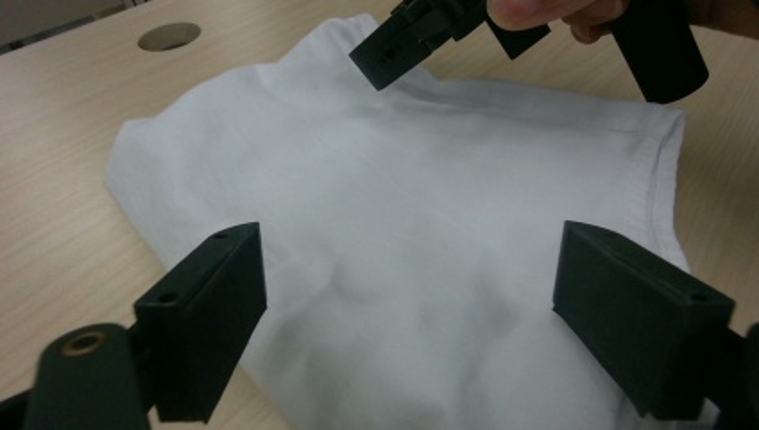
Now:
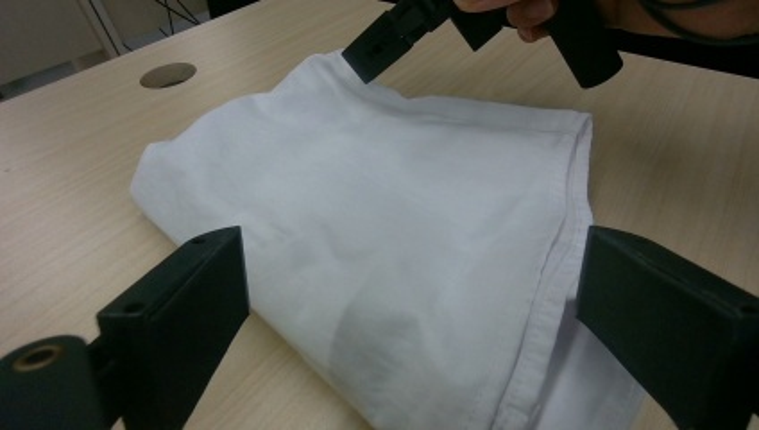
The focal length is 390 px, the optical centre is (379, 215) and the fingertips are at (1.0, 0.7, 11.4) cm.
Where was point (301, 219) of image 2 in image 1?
[299, 235]
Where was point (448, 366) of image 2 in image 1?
out of view
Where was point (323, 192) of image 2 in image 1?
[327, 198]
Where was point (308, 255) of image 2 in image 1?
[303, 288]
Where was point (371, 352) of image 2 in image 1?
out of view
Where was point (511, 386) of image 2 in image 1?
out of view
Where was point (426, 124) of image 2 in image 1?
[461, 116]
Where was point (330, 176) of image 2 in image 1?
[338, 177]
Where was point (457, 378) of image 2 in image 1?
out of view
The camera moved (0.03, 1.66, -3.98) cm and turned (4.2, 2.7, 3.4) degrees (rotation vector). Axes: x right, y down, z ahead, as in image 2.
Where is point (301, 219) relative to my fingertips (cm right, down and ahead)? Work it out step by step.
In image 1: (299, 235)
Lens distortion: small
With the camera's turn undone = (299, 235) rotated by (-4.2, -2.7, -3.4) degrees = (281, 270)
Parallax in y = 270 - 219 = 51 px
Pixels from centre = 270 - 215 = 55 px
Depth = (focal length * move down - pixels from centre * move ahead) / parallax = (390 * 1.66 - 55 * (-3.98)) / 51 = (647.4 - (-218.9)) / 51 = 866.3 / 51 = 17.0 cm
Right of the camera = (x - centre x) * depth / focal length = (301 - 379) * 17.0 / 390 = -3.4 cm
Down from the camera = (y - centre y) * depth / focal length = (219 - 215) * 17.0 / 390 = 0.2 cm
From the fingertips = (right, down, depth) - fingertips = (-3.4, 0.2, 17.0) - (1.0, 0.7, 11.4) = (-4.4, -0.5, 5.6) cm
If I closed now, would that point be between the fingertips? no
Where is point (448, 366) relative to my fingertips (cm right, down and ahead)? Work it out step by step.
In image 1: out of view, so can't triangulate
Depth by eye ≈ 11.9 cm
Right of the camera = (x - centre x) * depth / focal length = (448 - 379) * 11.9 / 390 = 2.1 cm
Down from the camera = (y - centre y) * depth / focal length = (366 - 215) * 11.9 / 390 = 4.6 cm
From the fingertips = (right, down, depth) - fingertips = (2.1, 4.6, 11.9) - (1.0, 0.7, 11.4) = (1.1, 3.9, 0.5) cm
If I closed now, would that point be between the fingertips? no
